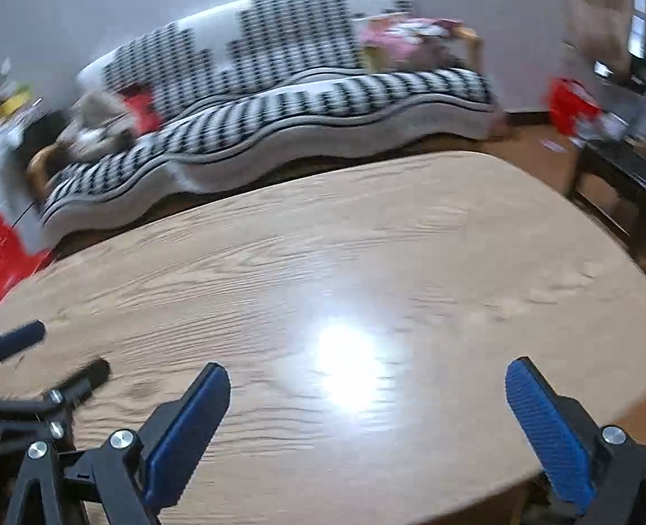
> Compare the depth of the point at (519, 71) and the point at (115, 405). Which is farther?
The point at (519, 71)
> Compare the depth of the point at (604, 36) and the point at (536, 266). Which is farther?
The point at (604, 36)
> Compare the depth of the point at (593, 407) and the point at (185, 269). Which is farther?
The point at (185, 269)
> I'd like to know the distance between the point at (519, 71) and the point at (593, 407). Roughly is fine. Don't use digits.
Two thousand thirty-two millimetres
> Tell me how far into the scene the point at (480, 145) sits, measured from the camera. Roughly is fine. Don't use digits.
One thousand thirty-nine millimetres
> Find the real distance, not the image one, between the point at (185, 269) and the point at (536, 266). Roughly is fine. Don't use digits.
Four hundred thirty-five millimetres
